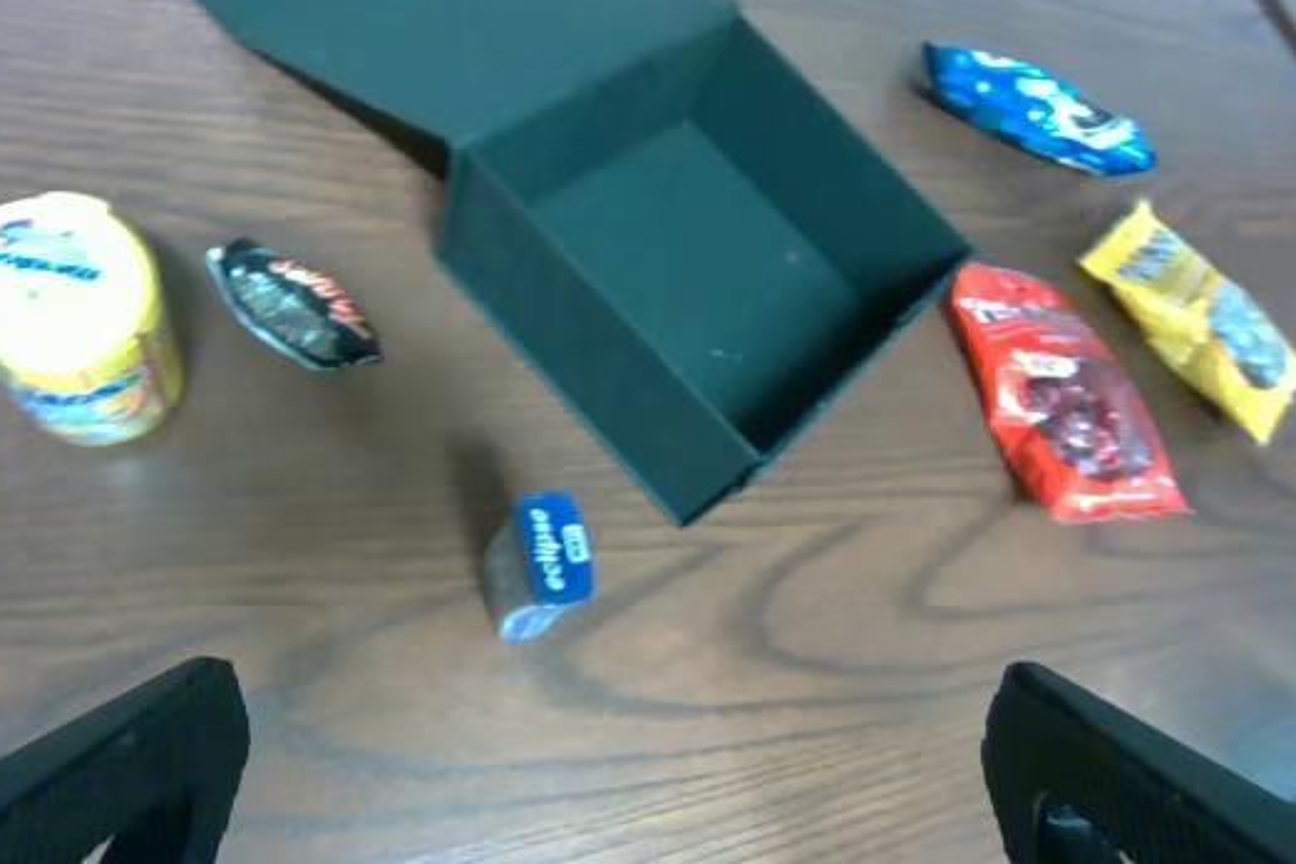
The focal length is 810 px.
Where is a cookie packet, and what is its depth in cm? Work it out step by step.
Pixel: (1212, 333)
Opposite edges: (1110, 231), (1287, 408)
Span in pixels = sqrt((1287 - 1110)^2 + (408 - 231)^2) = 250 px
Physical span ≈ 16.3 cm
Distance = focal length * physical span / span in pixels = 810 * 16.3 / 250 = 52.8 cm
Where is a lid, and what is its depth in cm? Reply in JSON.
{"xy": [48, 279], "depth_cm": 24.2}
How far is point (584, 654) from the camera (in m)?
0.34
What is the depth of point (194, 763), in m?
0.09
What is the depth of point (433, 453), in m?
0.36
